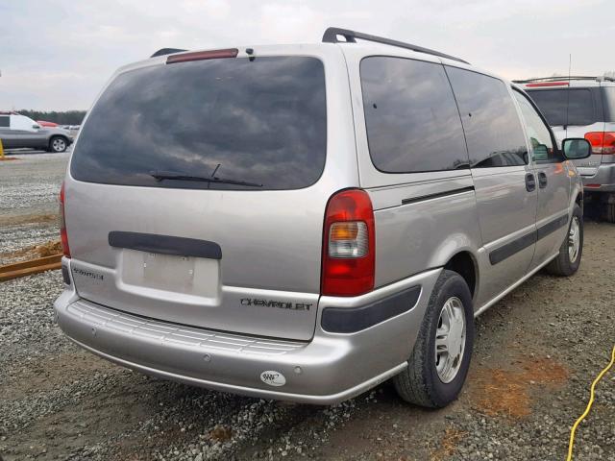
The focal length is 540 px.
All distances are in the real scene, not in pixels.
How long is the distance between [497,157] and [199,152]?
6.47 feet

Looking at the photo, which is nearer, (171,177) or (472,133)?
(171,177)

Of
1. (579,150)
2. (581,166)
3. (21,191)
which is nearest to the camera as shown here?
(579,150)

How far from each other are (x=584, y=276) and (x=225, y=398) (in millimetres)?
3874

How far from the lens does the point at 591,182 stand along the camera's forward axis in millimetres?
7184

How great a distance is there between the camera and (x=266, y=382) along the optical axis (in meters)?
2.12

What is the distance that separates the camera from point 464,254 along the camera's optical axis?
2.98 m

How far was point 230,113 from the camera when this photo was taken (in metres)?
2.31

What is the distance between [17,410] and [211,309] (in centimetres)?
147

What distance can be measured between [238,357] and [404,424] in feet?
3.40

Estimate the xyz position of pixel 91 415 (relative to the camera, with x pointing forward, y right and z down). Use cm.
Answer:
(285, -113, 97)

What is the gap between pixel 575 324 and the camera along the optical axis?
3.99 metres

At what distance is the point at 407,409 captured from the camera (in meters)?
2.83

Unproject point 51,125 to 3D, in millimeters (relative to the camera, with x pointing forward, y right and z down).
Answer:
(24906, -11756, -4830)

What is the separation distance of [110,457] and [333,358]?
3.95ft

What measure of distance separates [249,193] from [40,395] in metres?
1.90

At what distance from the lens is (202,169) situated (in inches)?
89.8

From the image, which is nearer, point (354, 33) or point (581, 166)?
point (354, 33)

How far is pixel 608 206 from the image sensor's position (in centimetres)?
774

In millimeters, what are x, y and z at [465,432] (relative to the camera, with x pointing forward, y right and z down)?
(2605, 759, 971)

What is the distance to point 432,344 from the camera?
8.50 feet

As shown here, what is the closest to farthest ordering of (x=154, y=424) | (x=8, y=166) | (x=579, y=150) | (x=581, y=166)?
(x=154, y=424) → (x=579, y=150) → (x=581, y=166) → (x=8, y=166)
